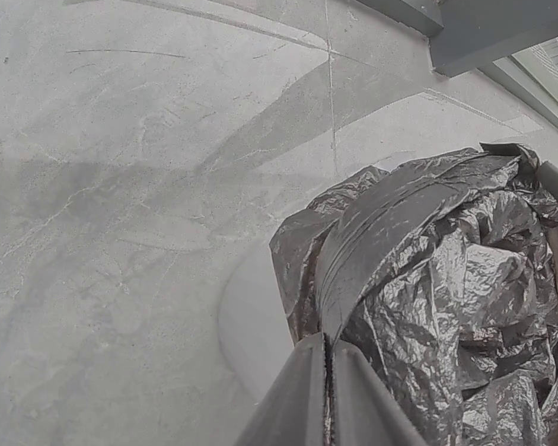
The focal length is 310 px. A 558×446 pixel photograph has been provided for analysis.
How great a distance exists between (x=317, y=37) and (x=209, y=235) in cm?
28.1

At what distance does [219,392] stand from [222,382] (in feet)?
0.040

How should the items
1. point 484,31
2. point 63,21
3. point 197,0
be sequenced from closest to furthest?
1. point 63,21
2. point 197,0
3. point 484,31

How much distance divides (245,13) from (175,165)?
0.642 feet

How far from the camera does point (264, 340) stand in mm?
320

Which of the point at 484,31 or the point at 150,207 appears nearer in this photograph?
the point at 150,207

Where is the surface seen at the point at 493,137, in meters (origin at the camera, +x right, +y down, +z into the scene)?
(0.492, -0.189, 0.582)

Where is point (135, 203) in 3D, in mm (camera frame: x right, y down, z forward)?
(-131, -16, 271)

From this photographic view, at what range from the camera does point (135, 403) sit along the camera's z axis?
272 mm

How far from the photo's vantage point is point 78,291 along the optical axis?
251 millimetres

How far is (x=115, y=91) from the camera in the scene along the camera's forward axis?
0.256 meters

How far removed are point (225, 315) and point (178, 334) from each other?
49mm

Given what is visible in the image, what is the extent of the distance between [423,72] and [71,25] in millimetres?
506

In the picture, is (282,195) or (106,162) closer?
(106,162)

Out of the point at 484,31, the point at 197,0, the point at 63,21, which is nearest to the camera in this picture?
the point at 63,21

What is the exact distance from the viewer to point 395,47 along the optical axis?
41.7 centimetres

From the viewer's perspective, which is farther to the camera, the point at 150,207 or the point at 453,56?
the point at 453,56

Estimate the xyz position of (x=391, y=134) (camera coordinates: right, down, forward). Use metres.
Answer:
(0.160, -0.126, 0.408)

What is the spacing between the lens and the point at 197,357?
0.979 ft

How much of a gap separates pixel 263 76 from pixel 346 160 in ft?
0.469

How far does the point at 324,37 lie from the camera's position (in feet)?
1.169

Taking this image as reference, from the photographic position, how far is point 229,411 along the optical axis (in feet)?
1.023

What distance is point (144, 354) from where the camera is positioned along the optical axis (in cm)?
27.7
